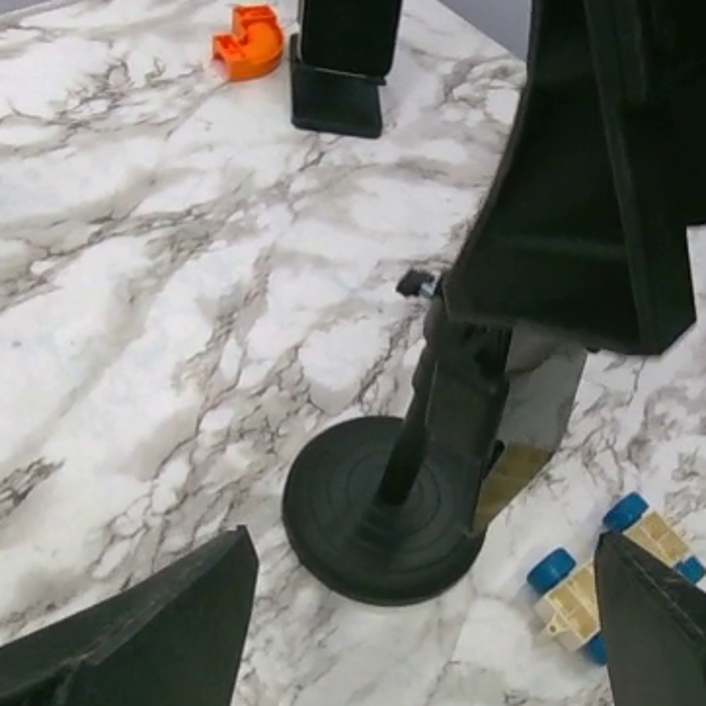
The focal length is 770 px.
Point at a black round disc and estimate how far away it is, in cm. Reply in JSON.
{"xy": [383, 554], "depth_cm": 39.7}
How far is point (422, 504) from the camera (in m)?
0.414
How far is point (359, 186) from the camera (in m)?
0.559
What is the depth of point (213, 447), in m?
0.418
